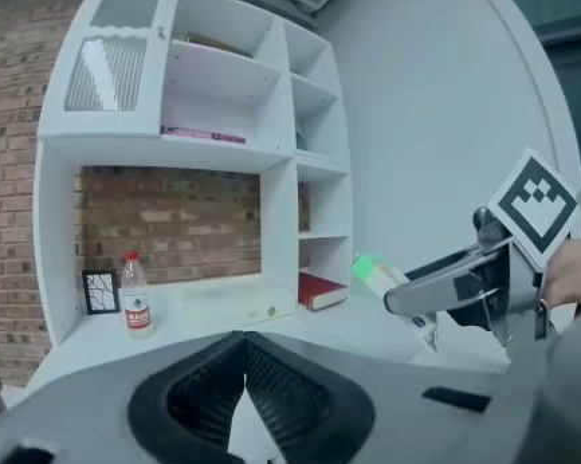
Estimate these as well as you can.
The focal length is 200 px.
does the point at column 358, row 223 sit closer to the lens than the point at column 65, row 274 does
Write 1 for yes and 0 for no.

0

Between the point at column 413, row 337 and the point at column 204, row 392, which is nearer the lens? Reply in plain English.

The point at column 204, row 392 is closest.

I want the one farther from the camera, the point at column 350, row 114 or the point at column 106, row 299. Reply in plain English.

The point at column 350, row 114 is the farther one.

